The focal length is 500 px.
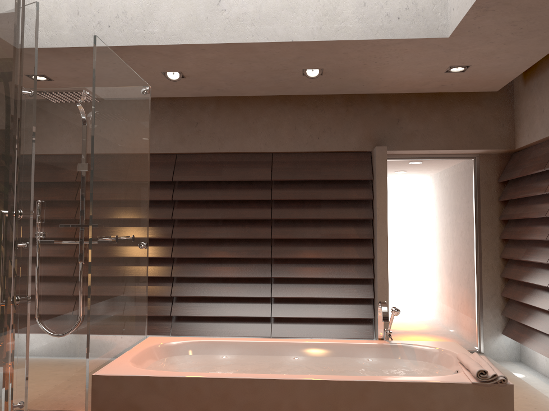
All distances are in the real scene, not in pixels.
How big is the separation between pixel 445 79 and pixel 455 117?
28.1 inches

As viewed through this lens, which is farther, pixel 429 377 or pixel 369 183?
pixel 369 183

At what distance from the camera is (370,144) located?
4883 mm

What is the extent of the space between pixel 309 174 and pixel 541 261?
214cm

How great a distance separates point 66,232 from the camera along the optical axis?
3.39 meters

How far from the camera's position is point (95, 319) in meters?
2.51

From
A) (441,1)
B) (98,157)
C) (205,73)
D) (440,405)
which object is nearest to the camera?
(440,405)

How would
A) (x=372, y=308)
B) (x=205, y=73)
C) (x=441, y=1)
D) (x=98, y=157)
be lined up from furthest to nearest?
(x=372, y=308) → (x=205, y=73) → (x=441, y=1) → (x=98, y=157)

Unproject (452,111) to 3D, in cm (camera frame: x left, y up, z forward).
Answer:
(-173, 92, 485)

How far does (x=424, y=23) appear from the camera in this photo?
3338mm

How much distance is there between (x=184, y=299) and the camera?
4.92 meters

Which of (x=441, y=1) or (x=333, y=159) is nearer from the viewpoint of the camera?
(x=441, y=1)

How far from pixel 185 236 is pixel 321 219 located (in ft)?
4.42

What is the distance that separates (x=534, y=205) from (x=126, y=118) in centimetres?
349

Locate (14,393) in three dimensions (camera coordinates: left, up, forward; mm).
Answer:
(1096, -795, 2090)

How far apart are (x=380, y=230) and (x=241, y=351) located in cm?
197

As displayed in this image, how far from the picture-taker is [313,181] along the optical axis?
4.92 m

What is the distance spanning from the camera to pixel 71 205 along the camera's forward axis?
3393mm

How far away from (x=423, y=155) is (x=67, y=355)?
147 inches

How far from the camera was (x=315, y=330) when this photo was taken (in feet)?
15.7

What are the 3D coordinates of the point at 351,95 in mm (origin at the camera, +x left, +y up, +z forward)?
(-765, 1090, 4921)

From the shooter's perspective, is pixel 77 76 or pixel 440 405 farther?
pixel 77 76

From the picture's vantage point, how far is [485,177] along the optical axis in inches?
199
